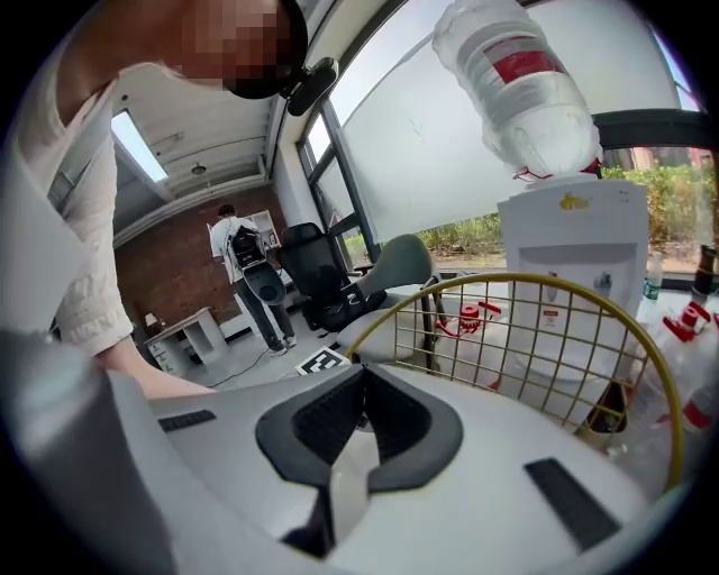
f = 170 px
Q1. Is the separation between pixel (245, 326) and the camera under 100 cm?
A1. No

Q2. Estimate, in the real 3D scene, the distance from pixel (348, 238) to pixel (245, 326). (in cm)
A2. Roughly 255.1 cm in a straight line.

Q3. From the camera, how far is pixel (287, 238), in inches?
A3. Looks like 51.2 in.

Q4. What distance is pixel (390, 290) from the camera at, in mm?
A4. The camera is 1246 mm from pixel (390, 290).

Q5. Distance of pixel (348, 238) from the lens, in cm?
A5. 219.9 cm or so.

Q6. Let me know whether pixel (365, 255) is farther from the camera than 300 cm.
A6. No

